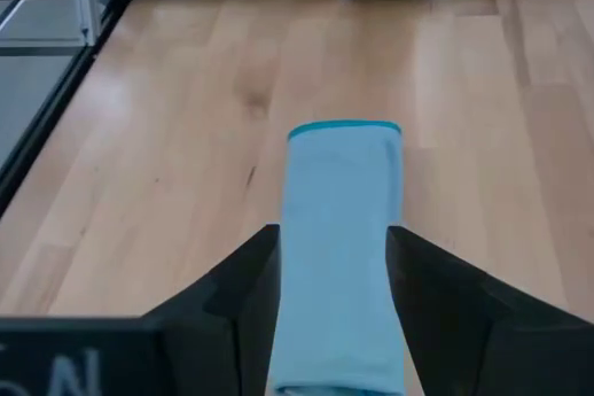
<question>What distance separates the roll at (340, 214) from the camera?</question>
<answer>Depth: 10.7in.</answer>
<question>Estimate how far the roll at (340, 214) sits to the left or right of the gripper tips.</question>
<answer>0.9in to the right to line up with the roll at (340, 214).</answer>
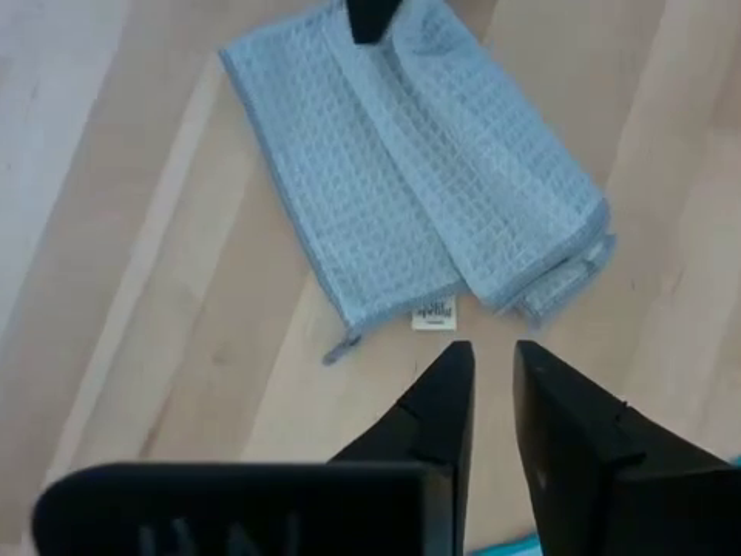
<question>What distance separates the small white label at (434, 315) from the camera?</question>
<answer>Depth: 11.0in.</answer>
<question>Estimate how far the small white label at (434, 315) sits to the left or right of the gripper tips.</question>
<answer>0.7in to the left to line up with the small white label at (434, 315).</answer>
